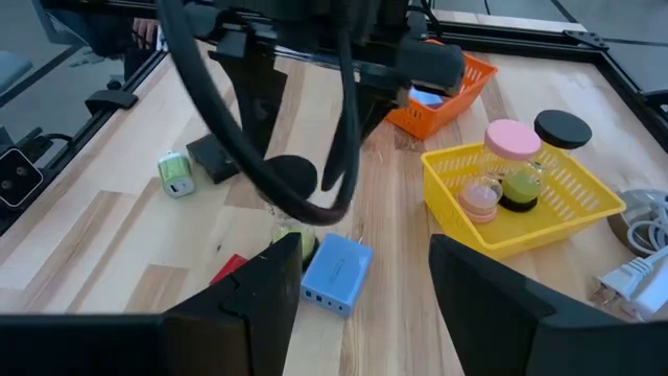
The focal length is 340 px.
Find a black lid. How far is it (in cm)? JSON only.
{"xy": [562, 130], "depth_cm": 29.4}
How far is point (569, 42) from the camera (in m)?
0.617
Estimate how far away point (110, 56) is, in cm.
118.2
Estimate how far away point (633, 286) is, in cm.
28.0
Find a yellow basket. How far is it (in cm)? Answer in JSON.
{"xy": [578, 202], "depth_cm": 33.0}
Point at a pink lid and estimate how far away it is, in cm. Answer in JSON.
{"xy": [511, 139], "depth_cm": 28.0}
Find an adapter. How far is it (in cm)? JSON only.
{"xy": [332, 281], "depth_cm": 26.8}
